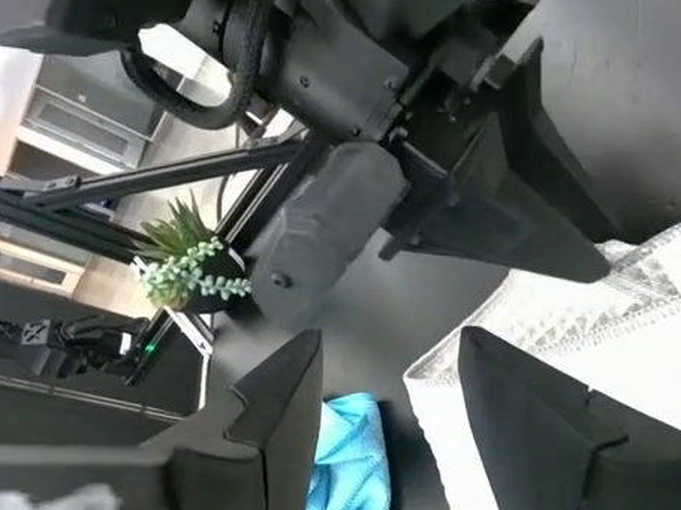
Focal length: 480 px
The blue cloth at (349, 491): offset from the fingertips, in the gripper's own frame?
left 8 millimeters, then down 153 millimeters, then forward 107 millimeters
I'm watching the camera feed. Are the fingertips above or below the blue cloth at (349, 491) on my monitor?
above
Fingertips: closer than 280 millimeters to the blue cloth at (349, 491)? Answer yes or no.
yes
